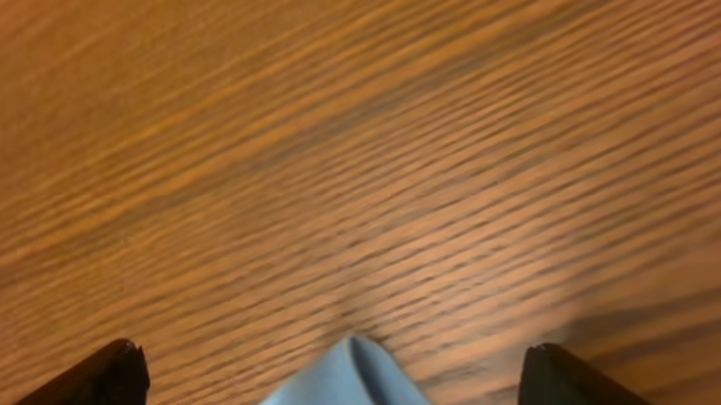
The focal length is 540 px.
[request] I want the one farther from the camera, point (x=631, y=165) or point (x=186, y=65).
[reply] point (x=186, y=65)
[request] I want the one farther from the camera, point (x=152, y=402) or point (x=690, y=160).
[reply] point (x=152, y=402)
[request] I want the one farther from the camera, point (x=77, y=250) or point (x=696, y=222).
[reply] point (x=77, y=250)
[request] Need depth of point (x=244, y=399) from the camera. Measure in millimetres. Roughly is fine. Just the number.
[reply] 163
